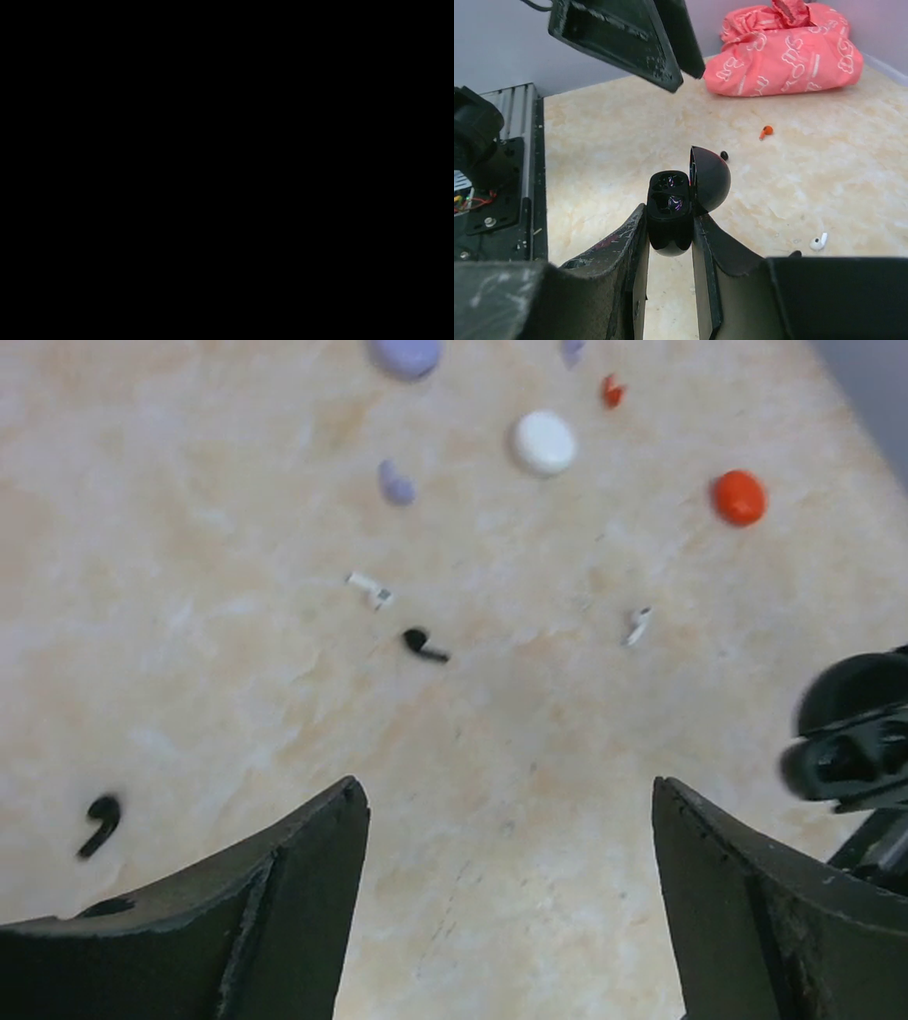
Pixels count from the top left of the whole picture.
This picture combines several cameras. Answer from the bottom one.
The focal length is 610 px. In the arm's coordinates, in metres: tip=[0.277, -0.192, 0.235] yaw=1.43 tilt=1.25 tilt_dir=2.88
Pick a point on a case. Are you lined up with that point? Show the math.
Case: pixel (866, 751)
Spot straight below the gripper: (380, 878)
Error right in the picture ≈ 0.110 m
Error up in the picture ≈ 0.020 m
Picture right, in the arm's axes = (cos(yaw), sin(yaw)) = (cos(1.43), sin(1.43)) = (0.140, 0.990)
Picture up, in the arm's axes = (-sin(yaw), cos(yaw)) = (-0.990, 0.140)
Move = error right · picture right + error up · picture up = 0.110 · (0.140, 0.990) + 0.020 · (-0.990, 0.140) = (-0.004, 0.112) m
Goal = tip + move = (0.277, -0.192) + (-0.004, 0.112) = (0.273, -0.080) m
Distance to move = √((-0.004)² + 0.112²) = 0.112 m
Lined up (within 0.02 m)? 0.112 ≥ 0.02, so no
